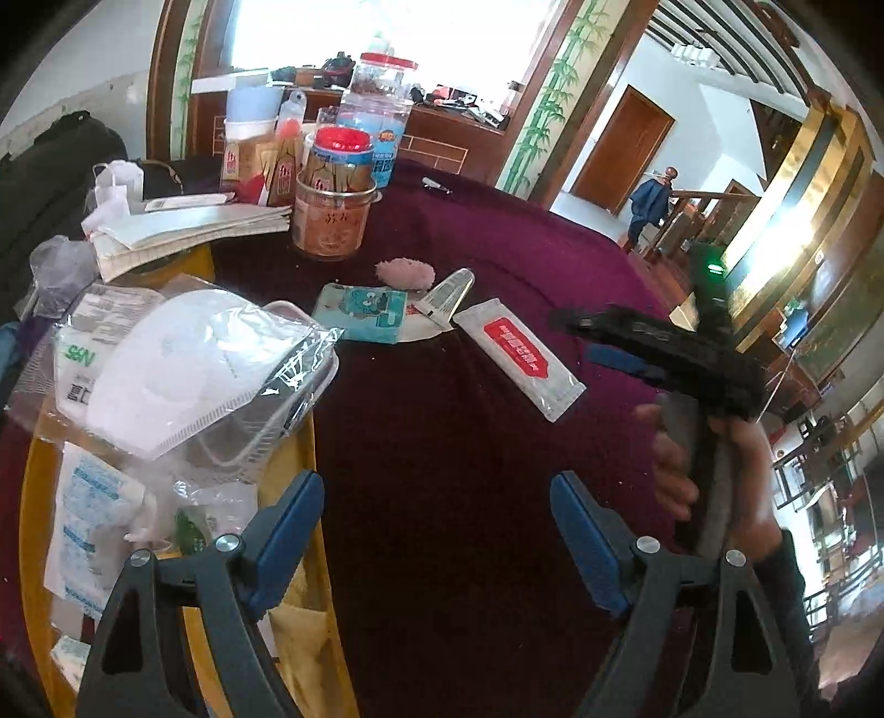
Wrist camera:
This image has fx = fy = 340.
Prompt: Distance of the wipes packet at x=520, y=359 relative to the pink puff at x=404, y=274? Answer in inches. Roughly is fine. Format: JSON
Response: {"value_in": 5}

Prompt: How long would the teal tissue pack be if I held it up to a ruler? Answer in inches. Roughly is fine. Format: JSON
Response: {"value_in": 3}

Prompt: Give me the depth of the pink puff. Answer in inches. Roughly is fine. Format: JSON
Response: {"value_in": 13}

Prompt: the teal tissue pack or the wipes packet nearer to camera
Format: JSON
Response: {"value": "teal tissue pack"}

